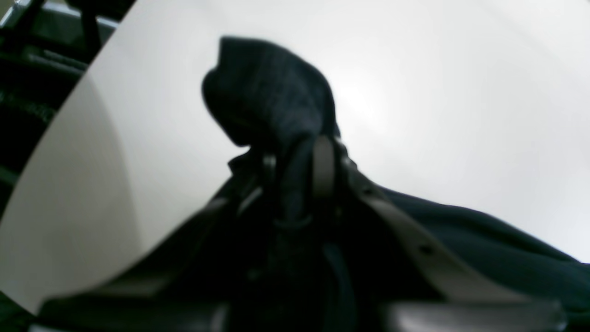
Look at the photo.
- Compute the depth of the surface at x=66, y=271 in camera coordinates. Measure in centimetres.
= 19.1
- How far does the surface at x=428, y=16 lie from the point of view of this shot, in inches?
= 12.0
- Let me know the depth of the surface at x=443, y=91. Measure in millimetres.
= 270
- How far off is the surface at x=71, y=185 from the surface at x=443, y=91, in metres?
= 0.369
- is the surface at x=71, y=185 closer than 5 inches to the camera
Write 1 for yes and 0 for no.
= 0
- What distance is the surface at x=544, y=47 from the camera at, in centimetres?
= 30.0
